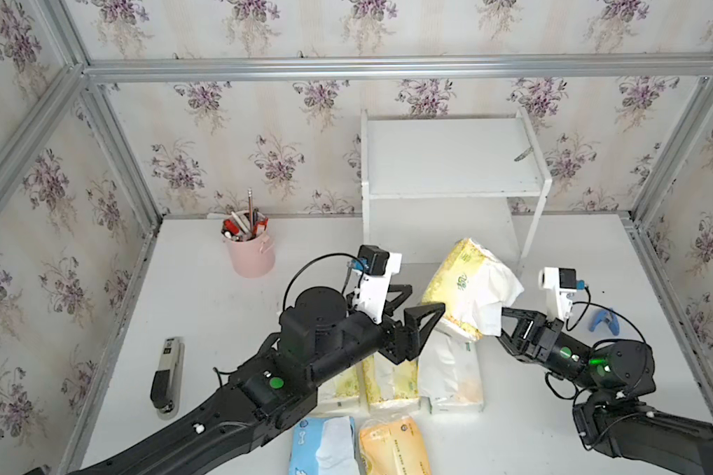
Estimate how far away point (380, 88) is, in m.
1.028
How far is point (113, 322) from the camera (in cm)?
107.8
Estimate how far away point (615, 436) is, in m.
0.642
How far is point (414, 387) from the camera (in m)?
0.894
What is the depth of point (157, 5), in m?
0.890
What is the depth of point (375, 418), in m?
0.877
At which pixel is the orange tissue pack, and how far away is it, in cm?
(393, 450), 84.1 cm
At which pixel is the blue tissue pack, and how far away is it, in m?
(323, 467), 0.796 m
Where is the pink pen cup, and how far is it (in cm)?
(256, 256), 105.7 cm
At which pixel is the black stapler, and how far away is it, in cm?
(167, 390), 88.2 cm
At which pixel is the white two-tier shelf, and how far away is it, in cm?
(434, 183), 80.7 cm
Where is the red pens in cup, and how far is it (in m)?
(241, 227), 1.070 m
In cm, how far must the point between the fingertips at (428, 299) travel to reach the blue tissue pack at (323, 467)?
32.2
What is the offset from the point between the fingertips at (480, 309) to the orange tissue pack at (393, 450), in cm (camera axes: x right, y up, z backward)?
-12.0, -24.1, -11.1
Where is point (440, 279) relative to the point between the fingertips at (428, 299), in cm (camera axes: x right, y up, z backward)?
1.5, 2.8, 0.4
